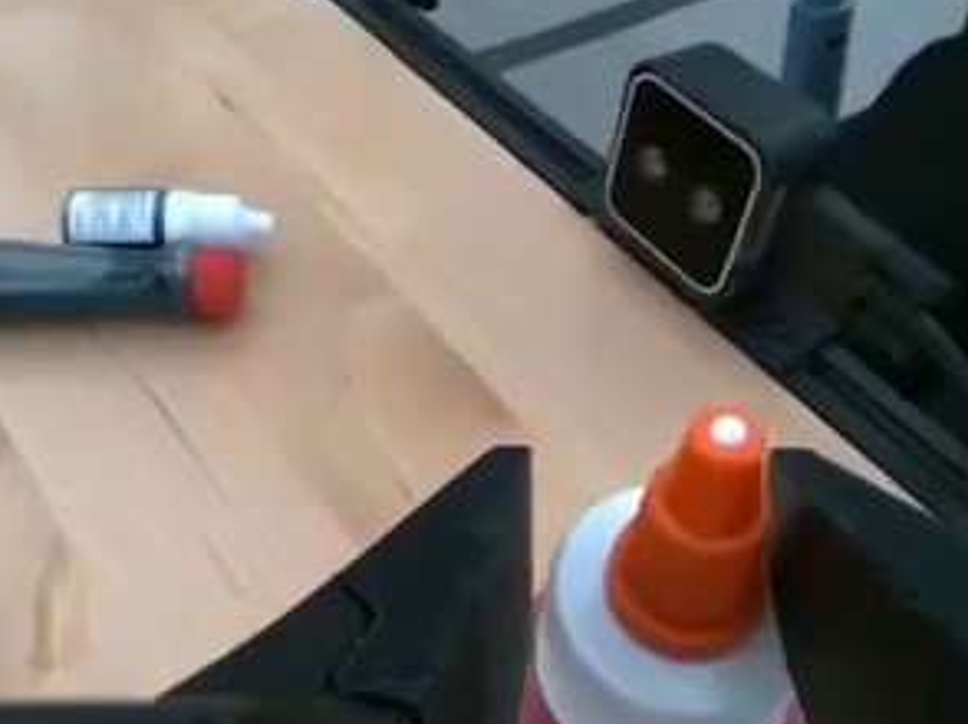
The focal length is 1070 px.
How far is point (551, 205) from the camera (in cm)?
30.0
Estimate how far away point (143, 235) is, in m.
0.255
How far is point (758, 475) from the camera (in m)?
0.099
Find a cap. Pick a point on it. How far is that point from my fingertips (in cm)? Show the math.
Where the fingertips would meet: pixel (657, 505), depth ~ 11.0 cm
Cap: pixel (693, 544), depth ~ 10.0 cm
Ahead = object depth - fingertip depth = 10.0 - 11.0 = -1.0 cm
Right of the fingertips ~ 0.2 cm
Down from the fingertips ~ 0.2 cm
Straight-line distance = sqrt(ahead**2 + right**2 + down**2) = sqrt((-1.0)**2 + 0.2**2 + 0.2**2) = 1.0 cm
